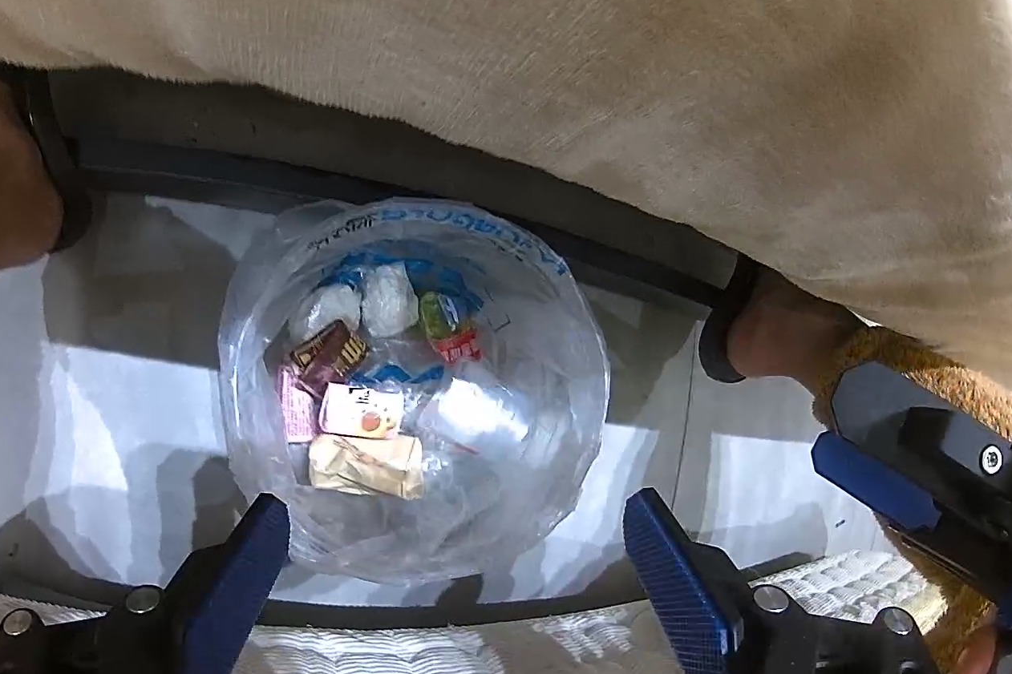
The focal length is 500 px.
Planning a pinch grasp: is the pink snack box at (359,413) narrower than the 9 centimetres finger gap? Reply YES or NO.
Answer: YES
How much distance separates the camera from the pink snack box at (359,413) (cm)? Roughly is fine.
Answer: about 40 centimetres
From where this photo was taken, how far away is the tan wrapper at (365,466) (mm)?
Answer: about 388 millimetres
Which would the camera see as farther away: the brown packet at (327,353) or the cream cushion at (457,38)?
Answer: the brown packet
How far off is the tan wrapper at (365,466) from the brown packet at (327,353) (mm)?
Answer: about 96 millimetres
